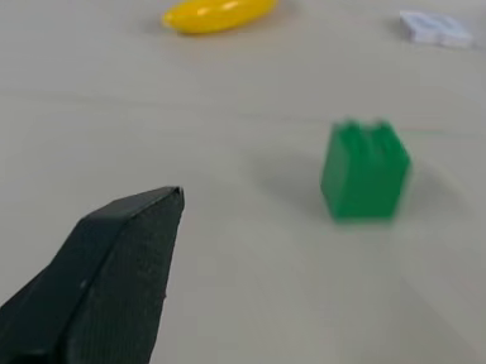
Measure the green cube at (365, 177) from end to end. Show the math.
Real size ≈ 4.5 cm
Endpoints: (362, 219), (369, 124)
Apparent size = √((369 - 362)² + (219 - 124)²) = 95 px
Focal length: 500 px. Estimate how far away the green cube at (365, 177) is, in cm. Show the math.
Depth = focal length × real size / apparent size = 500 × 4.5 / 95 = 23.7 cm
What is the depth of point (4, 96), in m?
0.269
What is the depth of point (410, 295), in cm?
20.0
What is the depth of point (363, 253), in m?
0.217
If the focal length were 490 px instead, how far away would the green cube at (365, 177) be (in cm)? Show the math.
Depth = focal length × real size / apparent size = 490 × 4.5 / 95 = 23.2 cm
